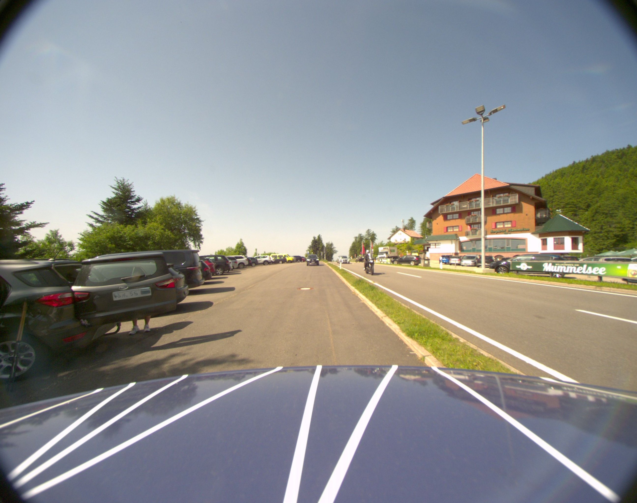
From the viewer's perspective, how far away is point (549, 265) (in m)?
10.6

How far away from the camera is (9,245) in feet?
26.2

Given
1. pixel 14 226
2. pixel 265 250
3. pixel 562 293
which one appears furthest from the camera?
pixel 265 250

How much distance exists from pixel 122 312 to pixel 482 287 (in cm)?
1209

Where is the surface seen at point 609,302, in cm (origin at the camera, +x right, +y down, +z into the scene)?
(855, 144, 660)

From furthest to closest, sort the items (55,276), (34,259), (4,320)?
1. (34,259)
2. (55,276)
3. (4,320)

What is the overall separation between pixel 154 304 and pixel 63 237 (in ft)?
85.7

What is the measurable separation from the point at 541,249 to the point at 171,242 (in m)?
58.8

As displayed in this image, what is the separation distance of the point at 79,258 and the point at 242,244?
26.7 meters

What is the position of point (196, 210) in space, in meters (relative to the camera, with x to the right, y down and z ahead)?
(-14.78, -5.20, 26.92)

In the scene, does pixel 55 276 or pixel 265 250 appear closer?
pixel 55 276

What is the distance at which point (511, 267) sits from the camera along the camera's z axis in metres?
12.7

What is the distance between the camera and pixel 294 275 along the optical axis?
17.1m

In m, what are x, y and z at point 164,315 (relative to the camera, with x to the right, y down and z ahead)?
(-2.59, 1.02, 3.75)

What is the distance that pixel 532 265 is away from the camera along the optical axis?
11421 mm

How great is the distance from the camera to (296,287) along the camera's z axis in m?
11.6

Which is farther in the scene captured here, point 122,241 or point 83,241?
point 122,241

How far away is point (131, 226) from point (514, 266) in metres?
28.0

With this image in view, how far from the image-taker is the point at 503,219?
149 ft

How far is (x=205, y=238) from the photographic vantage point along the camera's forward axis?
28.7 meters

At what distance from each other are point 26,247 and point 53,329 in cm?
957

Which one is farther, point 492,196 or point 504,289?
point 492,196

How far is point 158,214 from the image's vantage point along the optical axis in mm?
22828
